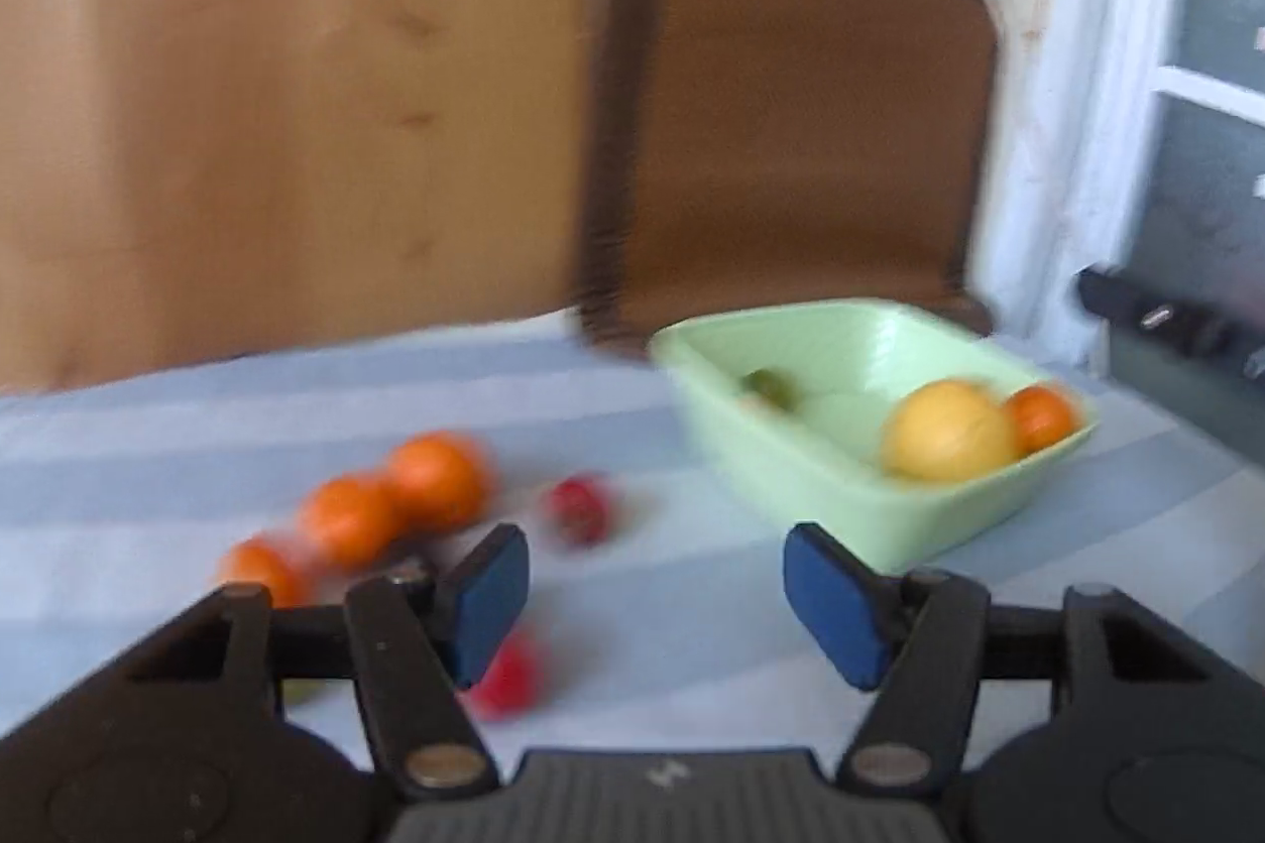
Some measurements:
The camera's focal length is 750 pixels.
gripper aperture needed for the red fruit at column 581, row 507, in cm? Around 2.4 cm, I'd say.
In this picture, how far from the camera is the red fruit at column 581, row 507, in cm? 27.8 cm, roughly.
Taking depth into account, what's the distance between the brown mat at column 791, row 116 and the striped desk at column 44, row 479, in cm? It comes to 50.8 cm.
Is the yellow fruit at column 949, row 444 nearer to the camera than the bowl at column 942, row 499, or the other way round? The bowl is nearer the lens.
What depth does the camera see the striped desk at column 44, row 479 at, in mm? About 264 mm.
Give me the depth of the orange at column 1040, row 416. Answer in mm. Roughly 324 mm from the viewpoint.
